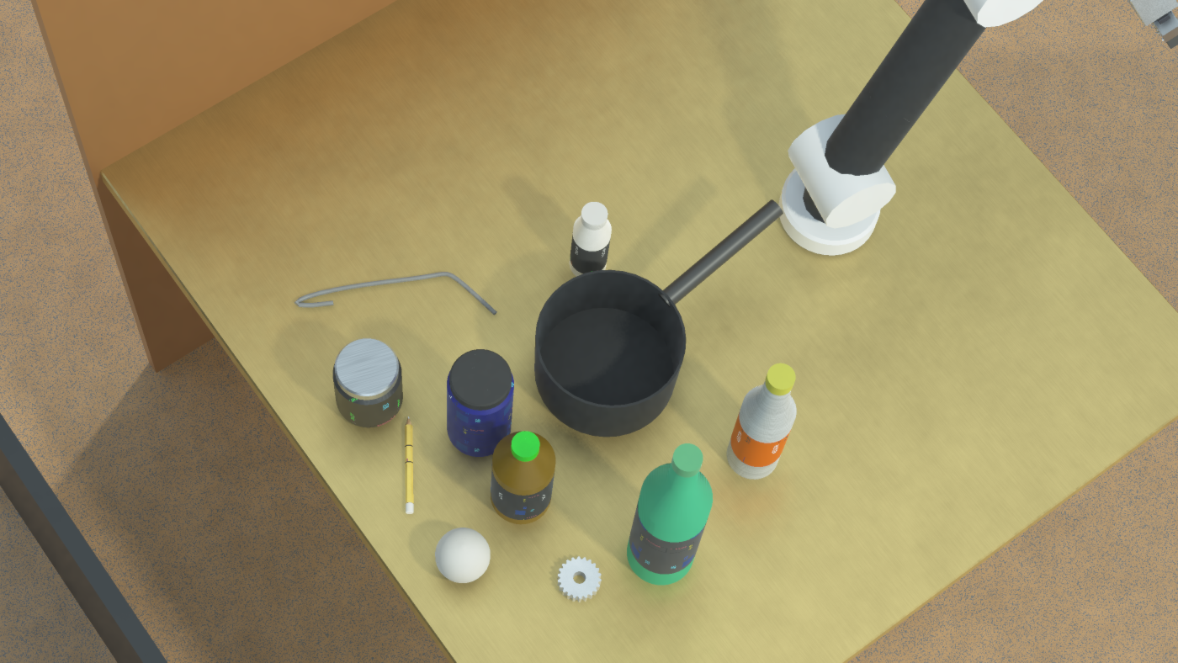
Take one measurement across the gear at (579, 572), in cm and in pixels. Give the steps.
True span: about 5.0 cm
Edge pixels: (579, 557), (579, 602)
Span in pixels = 602 - 557 = 45 px
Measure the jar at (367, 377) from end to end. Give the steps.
True span: about 10.6 cm
Edge pixels: (365, 337), (370, 426)
Span in pixels = sqrt((370 - 365)^2 + (426 - 337)^2) = 89 px
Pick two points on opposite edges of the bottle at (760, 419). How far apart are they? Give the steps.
True span: about 5.8 cm
Edge pixels: (739, 412), (790, 429)
Span in pixels = sqrt((790 - 739)^2 + (429 - 412)^2) = 54 px
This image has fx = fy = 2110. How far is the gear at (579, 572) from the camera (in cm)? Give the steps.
Distance = focal length * true span / span in pixels = 2110 * 5.0 / 45 = 234.4 cm
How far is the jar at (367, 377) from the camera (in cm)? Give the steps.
Distance = focal length * true span / span in pixels = 2110 * 10.6 / 89 = 251.3 cm
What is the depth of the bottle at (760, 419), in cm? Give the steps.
Distance = focal length * true span / span in pixels = 2110 * 5.8 / 54 = 226.6 cm
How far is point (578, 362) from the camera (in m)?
2.45
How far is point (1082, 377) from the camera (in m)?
2.48
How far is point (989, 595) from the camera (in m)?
3.00
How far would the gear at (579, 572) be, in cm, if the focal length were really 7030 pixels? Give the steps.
Distance = focal length * true span / span in pixels = 7030 * 5.0 / 45 = 781.1 cm
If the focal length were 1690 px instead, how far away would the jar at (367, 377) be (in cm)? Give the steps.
Distance = focal length * true span / span in pixels = 1690 * 10.6 / 89 = 201.3 cm
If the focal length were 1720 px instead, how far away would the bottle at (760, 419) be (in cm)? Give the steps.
Distance = focal length * true span / span in pixels = 1720 * 5.8 / 54 = 184.7 cm
